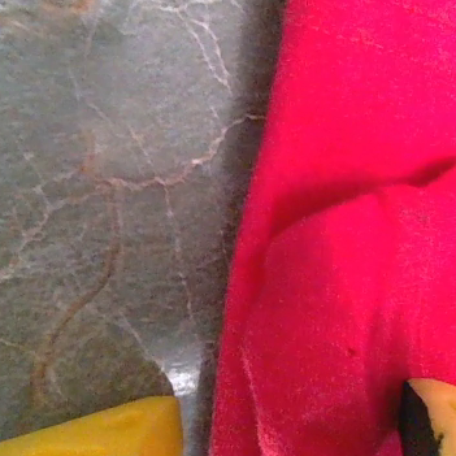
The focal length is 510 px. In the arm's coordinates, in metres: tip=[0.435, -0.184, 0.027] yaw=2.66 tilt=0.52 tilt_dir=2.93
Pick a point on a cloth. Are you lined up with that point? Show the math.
Cloth: pixel (447, 138)
Spot straight below the gripper: (289, 406)
Error right in the picture ≈ 0.040 m
Error up in the picture ≈ 0.045 m
Picture right, in the arm's axes = (cos(yaw), sin(yaw)) = (cos(2.66), sin(2.66)) = (-0.886, 0.463)
Picture up, in the arm's axes = (-sin(yaw), cos(yaw)) = (-0.463, -0.886)
Move = error right × picture right + error up × picture up = 0.040 × (-0.886, 0.463) + 0.045 × (-0.463, -0.886) = (-0.056, -0.021) m
Goal = tip + move = (0.435, -0.184) + (-0.056, -0.021) = (0.379, -0.205) m
Distance to move = √((-0.056)² + (-0.021)²) = 0.060 m
Lined up (within 0.02 m)? 0.060 ≥ 0.02, so no
